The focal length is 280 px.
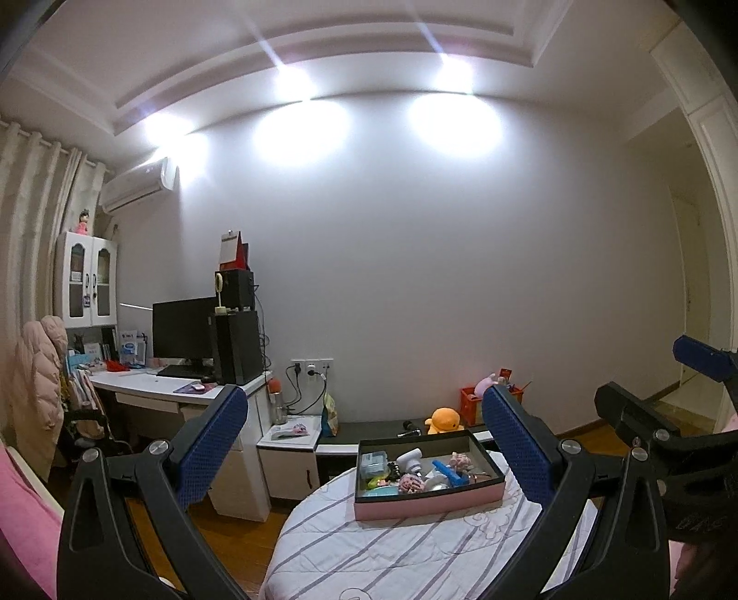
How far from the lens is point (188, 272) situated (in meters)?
1.630

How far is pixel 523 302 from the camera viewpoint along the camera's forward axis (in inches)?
59.76

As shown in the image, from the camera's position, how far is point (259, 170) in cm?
160.7

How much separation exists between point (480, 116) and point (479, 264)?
108.4 cm

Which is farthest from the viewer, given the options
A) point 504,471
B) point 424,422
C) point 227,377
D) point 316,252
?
point 316,252

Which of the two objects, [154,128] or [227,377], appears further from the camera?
[154,128]

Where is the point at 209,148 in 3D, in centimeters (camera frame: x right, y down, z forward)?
(-111.7, -113.7, 163.8)

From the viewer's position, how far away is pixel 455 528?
13.51 inches

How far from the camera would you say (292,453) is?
1.185 metres

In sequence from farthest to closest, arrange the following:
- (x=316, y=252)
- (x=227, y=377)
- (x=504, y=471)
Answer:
(x=316, y=252) > (x=227, y=377) > (x=504, y=471)

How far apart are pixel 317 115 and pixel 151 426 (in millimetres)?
2681

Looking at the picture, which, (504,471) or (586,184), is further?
(586,184)

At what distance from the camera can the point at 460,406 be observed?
1.509 metres

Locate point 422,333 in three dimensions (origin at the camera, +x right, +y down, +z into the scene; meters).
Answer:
(0.333, 0.167, 1.543)

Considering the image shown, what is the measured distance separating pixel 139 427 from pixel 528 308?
3102 mm

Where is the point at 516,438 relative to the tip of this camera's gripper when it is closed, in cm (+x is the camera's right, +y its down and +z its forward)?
(5.7, 1.5, -4.6)

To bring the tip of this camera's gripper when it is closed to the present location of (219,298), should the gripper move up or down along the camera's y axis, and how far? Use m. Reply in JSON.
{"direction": "up", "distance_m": 0.061}

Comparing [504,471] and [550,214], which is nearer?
[504,471]

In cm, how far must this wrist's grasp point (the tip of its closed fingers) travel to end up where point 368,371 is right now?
146.6

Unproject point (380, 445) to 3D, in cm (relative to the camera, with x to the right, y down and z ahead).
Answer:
(4.5, 34.0, 62.3)

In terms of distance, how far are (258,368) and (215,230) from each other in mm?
919

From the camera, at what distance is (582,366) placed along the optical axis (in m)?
1.486

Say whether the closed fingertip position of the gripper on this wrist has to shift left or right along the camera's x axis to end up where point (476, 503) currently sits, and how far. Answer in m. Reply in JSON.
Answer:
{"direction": "right", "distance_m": 0.209}

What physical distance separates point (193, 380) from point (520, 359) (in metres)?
1.900

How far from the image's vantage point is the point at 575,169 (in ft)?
4.902

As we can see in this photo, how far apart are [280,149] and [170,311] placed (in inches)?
48.68

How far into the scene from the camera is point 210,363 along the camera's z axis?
5.005 feet
